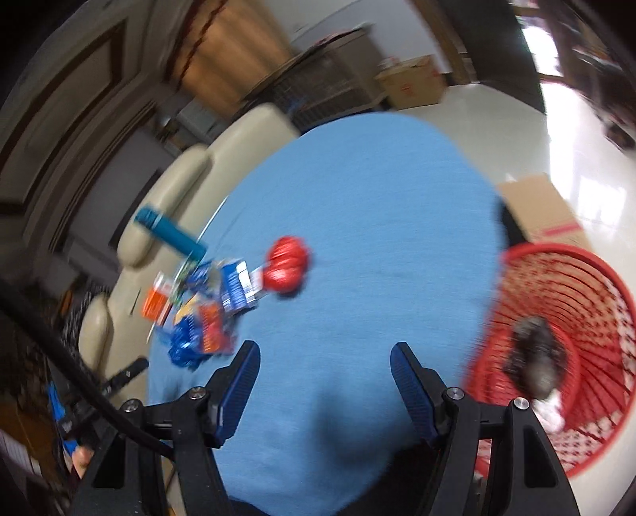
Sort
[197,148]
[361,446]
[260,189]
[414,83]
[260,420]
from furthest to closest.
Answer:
[414,83] → [197,148] → [260,189] → [260,420] → [361,446]

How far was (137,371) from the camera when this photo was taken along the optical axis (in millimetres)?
241

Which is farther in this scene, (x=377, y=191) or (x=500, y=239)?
(x=377, y=191)

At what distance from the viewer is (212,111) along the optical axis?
3.406m

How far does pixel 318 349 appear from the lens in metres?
0.237

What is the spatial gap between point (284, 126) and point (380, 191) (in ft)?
2.882

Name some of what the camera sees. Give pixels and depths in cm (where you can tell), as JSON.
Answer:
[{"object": "red wrapper", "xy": [288, 264], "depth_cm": 28.2}, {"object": "red mesh basket", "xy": [556, 317]}, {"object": "table", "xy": [377, 238], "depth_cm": 26.6}, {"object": "cardboard box", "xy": [540, 210]}]

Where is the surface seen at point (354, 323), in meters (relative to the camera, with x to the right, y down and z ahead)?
(0.030, 0.042, 0.228)

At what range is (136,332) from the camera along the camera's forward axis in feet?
2.408

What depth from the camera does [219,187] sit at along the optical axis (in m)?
0.827

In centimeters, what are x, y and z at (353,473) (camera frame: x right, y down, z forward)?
(2.5, 15.7, 15.0)

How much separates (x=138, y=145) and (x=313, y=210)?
4918 mm

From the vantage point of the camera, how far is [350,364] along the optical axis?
20.7 centimetres

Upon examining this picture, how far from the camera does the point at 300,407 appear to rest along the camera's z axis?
0.694 feet

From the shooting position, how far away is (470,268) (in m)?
0.185

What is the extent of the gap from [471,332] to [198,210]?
911mm

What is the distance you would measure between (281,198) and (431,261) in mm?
363

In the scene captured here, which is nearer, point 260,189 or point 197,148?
point 260,189
